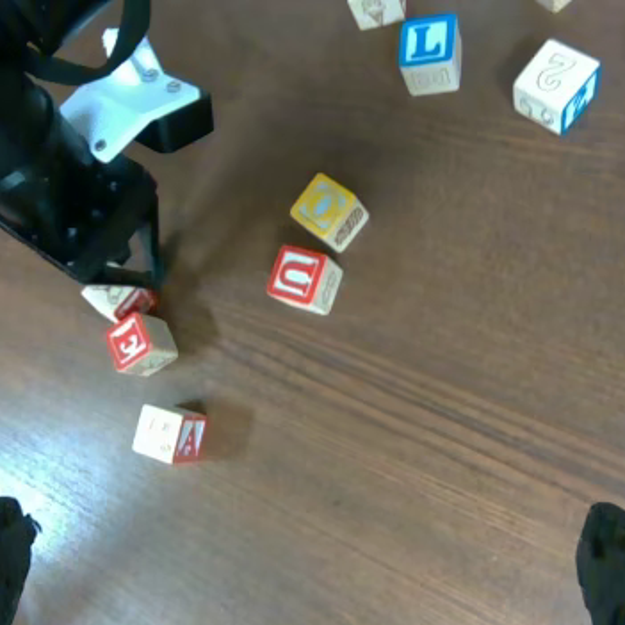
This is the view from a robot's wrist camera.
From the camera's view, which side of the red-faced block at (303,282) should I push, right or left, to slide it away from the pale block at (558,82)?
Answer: Right
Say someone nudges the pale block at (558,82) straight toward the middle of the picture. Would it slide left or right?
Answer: Left
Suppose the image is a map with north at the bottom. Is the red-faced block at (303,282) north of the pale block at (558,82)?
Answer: Yes
